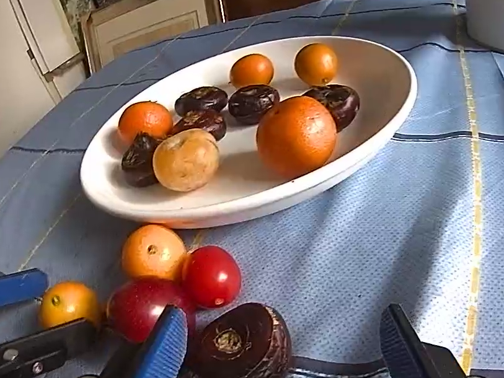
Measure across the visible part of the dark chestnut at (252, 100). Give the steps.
Actual size: about 3.7 cm
Edges: (235, 118), (268, 85)
Size in pixels = sqrt((268 - 235)^2 + (118 - 85)^2) = 47 px
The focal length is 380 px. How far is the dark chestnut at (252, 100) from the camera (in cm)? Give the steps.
Depth = focal length * actual size / size in pixels = 380 * 3.7 / 47 = 29.9 cm
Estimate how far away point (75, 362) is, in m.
0.175
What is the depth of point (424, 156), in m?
0.227
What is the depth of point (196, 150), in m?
0.224
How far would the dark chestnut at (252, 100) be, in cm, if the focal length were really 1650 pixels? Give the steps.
Depth = focal length * actual size / size in pixels = 1650 * 3.7 / 47 = 129.9 cm
